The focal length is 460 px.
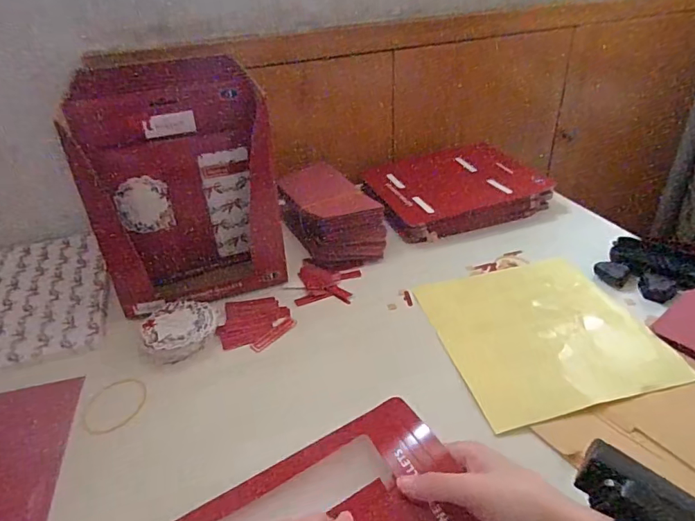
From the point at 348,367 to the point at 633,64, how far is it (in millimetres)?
1197

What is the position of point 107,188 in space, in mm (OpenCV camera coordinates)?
(-266, -80, 512)

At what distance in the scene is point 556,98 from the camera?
0.978m

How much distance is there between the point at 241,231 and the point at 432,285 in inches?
9.98

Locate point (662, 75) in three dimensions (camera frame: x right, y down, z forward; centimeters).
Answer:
(81.0, -47.7, 119.7)

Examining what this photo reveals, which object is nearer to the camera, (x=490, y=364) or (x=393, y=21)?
(x=490, y=364)

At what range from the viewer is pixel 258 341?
1.706ft

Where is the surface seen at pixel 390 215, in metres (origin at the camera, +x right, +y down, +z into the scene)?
(0.064, -0.068, 0.695)

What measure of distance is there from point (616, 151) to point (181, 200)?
1273mm

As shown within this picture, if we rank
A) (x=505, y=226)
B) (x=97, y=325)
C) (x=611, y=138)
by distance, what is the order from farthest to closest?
1. (x=611, y=138)
2. (x=505, y=226)
3. (x=97, y=325)

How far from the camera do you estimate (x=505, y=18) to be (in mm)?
863

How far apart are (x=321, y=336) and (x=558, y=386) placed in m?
0.249

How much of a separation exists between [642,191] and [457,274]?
1008 mm

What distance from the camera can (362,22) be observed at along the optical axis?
761mm

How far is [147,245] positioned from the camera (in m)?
0.548

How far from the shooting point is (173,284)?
1.859ft

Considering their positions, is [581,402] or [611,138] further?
[611,138]

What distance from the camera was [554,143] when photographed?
3.364 ft

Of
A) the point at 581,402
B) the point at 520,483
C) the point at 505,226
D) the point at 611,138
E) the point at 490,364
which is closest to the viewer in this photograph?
the point at 520,483

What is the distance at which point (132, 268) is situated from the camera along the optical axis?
0.539 meters

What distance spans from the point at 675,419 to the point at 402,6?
0.692m

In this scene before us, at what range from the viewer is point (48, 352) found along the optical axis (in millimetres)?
505

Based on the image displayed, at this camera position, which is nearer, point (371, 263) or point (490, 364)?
point (490, 364)
